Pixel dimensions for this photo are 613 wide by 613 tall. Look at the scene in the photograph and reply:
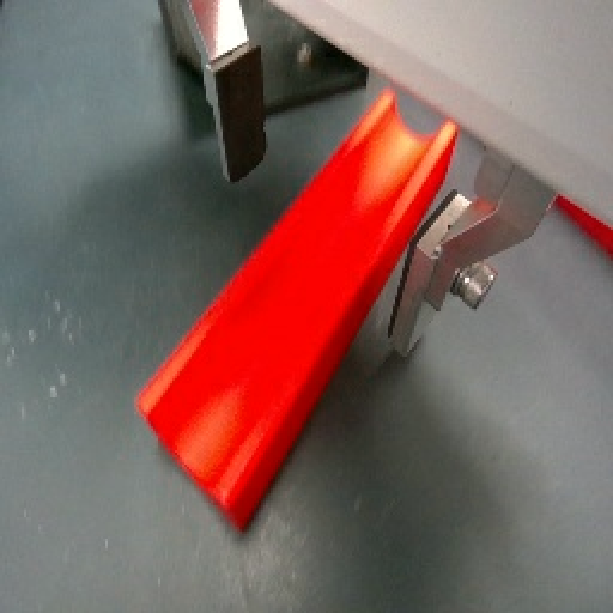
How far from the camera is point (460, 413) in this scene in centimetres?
12.7

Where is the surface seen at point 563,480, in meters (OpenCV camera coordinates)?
(0.083, 0.041, 0.116)

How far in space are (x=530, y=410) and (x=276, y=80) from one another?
0.179m

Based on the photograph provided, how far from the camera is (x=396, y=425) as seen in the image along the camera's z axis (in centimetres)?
12.6

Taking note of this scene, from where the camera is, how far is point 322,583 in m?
0.106

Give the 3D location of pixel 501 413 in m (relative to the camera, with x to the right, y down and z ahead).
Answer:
(0.069, 0.027, 0.127)

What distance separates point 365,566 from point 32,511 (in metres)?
0.105

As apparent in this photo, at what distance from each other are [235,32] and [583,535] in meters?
0.175

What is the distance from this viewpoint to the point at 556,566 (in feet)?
0.346

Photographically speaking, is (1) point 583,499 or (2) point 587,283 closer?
(1) point 583,499

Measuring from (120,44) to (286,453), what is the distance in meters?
0.251

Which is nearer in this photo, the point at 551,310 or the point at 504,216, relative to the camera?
the point at 504,216

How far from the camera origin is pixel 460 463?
0.119 m

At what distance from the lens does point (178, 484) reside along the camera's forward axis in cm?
12.0

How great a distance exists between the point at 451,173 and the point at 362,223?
6.7cm

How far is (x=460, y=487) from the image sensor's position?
116 millimetres

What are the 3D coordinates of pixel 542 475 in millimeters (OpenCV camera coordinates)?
(77, 40, 117)

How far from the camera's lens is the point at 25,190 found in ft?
0.624

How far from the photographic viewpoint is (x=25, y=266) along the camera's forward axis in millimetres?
166

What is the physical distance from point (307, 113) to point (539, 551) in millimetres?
182

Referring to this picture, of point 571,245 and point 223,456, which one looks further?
point 571,245

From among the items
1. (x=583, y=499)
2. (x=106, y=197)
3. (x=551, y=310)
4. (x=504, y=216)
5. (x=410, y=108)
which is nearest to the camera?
(x=504, y=216)

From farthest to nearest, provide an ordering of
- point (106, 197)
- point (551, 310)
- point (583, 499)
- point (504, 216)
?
1. point (106, 197)
2. point (551, 310)
3. point (583, 499)
4. point (504, 216)
